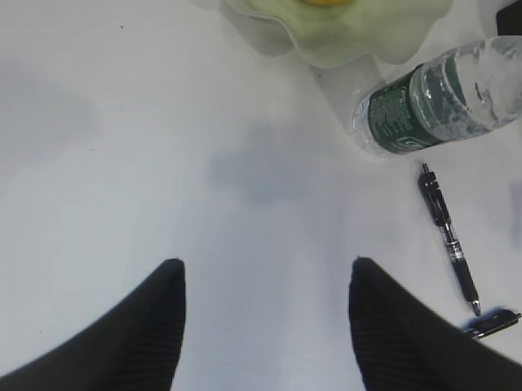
1. Suppose the picture were reflected as in a mirror. Where would the bottle near (461,95) sit relative to the gripper, right or left?
left
2. Would nudging the camera rightward bring the bottle near (461,95) closer to the middle of the view?
yes
